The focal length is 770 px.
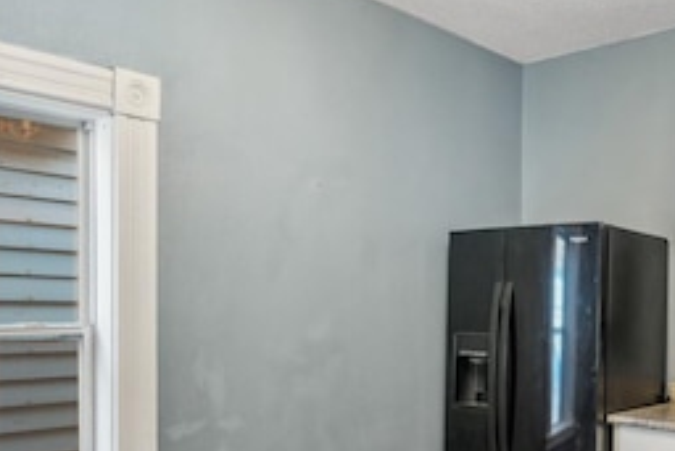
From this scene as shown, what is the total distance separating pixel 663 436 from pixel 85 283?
7.60ft

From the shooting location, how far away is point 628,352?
3.31m

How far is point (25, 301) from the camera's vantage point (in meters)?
2.85

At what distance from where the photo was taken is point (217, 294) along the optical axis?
3.15 m

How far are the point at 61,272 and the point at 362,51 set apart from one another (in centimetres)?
163

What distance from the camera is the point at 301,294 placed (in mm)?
3396

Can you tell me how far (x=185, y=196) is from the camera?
10.2ft

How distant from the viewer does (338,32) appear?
3.63 metres

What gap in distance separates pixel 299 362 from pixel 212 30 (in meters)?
1.36

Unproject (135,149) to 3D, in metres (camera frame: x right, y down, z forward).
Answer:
(-0.66, -0.25, 2.97)

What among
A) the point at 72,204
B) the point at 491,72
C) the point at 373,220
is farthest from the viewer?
the point at 491,72

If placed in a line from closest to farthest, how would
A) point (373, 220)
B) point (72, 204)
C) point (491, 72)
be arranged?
point (72, 204) → point (373, 220) → point (491, 72)

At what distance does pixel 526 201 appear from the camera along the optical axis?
4438mm

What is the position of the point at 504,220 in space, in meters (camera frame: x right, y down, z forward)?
(0.96, -0.03, 4.33)

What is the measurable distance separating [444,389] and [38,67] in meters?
2.24

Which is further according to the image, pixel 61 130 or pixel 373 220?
pixel 373 220

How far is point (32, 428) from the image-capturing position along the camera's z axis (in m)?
2.84

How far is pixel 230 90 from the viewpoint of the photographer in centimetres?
326

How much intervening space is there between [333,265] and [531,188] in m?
1.50

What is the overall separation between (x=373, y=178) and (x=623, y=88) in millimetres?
1483

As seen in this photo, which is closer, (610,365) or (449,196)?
(610,365)

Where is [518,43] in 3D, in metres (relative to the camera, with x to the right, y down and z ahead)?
(1.00, -0.99, 4.20)

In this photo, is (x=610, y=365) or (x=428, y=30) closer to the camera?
(x=610, y=365)
